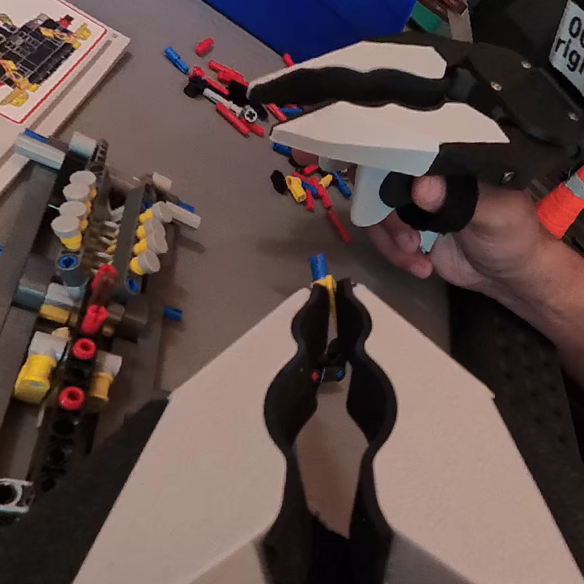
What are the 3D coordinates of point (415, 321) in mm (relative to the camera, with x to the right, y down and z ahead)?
(80, 21, 328)

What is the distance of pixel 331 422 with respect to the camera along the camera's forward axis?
23.5 cm

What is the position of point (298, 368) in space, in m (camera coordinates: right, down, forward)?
(0.002, 0.016, 0.104)

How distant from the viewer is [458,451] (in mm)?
81

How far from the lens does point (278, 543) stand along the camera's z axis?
0.068 m

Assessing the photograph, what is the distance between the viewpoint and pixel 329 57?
9.01 inches

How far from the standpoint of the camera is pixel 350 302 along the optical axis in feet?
0.407

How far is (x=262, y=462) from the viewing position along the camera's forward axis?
0.266ft

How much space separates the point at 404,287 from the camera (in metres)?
0.346

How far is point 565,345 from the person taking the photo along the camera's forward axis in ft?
1.262

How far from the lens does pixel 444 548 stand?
0.065m

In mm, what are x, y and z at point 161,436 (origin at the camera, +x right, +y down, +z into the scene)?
(-21, 25, 88)
